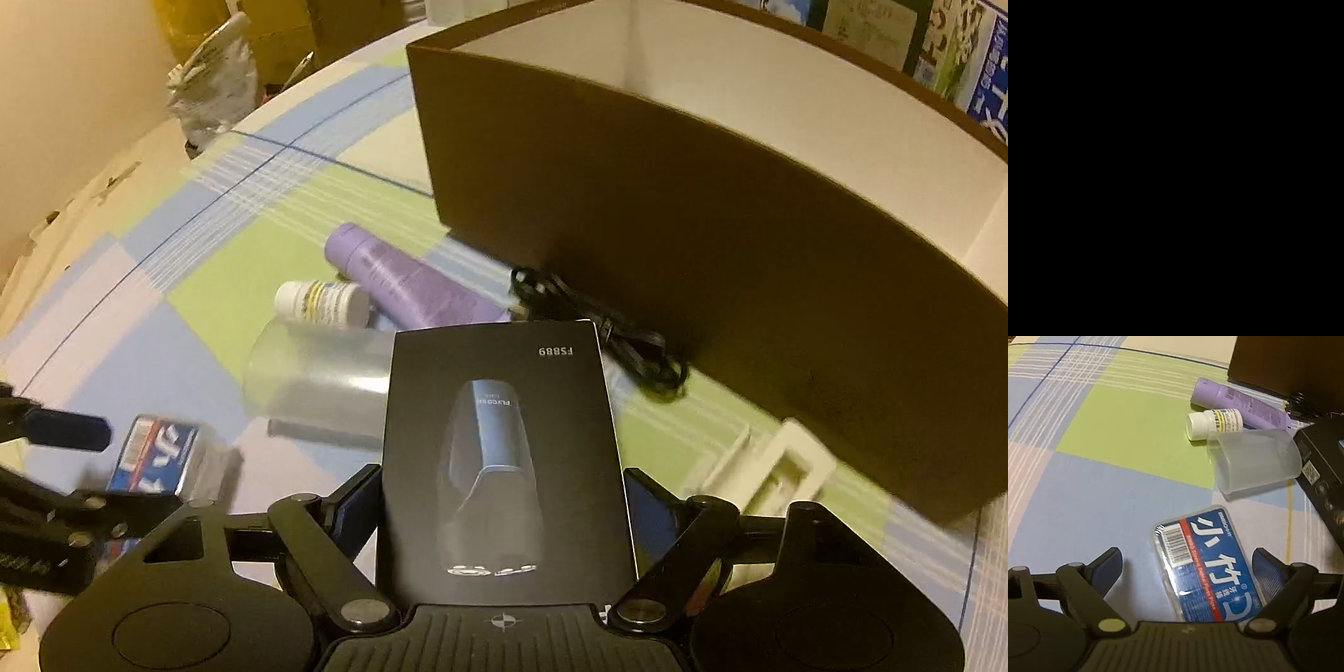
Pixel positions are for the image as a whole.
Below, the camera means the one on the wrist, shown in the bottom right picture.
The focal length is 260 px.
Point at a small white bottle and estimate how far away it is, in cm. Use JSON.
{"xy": [1215, 424], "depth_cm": 19.8}
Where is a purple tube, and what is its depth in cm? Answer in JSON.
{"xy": [1239, 403], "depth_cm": 21.7}
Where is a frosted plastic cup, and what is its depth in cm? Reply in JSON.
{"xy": [1254, 462], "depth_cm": 18.6}
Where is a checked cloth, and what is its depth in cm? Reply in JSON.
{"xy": [1063, 450], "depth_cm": 19.9}
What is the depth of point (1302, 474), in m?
0.203
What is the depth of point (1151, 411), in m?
0.227
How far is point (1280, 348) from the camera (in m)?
0.204
